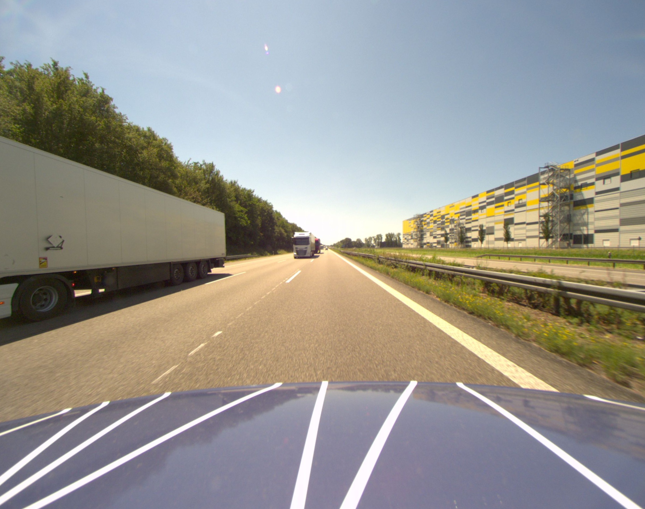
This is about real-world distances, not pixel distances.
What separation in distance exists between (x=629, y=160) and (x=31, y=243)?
107m

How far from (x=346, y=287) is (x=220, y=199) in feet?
129

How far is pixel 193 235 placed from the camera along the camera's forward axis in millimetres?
13083

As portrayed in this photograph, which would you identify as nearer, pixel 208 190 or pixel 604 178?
pixel 208 190

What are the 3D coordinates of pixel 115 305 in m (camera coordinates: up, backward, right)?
(-1.62, -8.46, -6.60)

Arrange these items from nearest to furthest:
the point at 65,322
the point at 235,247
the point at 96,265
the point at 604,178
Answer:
the point at 65,322, the point at 96,265, the point at 235,247, the point at 604,178

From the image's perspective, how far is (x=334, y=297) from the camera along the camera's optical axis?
848cm

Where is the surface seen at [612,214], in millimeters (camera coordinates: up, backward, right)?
(10945, -70134, 78544)

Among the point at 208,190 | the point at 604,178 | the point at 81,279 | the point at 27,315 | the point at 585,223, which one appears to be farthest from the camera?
the point at 585,223

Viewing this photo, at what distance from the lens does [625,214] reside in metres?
66.9

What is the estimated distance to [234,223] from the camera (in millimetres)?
48319

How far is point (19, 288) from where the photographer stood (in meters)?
5.85

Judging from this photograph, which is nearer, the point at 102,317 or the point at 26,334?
the point at 26,334

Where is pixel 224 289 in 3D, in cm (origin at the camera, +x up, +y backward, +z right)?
(-146, -1108, -414)

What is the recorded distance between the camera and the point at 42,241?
617cm

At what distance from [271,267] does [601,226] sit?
3829 inches

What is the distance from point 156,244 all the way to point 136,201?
177cm

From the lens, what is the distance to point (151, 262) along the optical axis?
996cm

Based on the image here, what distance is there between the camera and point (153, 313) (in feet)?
23.6

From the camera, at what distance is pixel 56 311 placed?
21.5 ft

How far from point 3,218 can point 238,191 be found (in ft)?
179

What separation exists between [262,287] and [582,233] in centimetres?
10545

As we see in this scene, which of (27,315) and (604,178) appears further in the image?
(604,178)
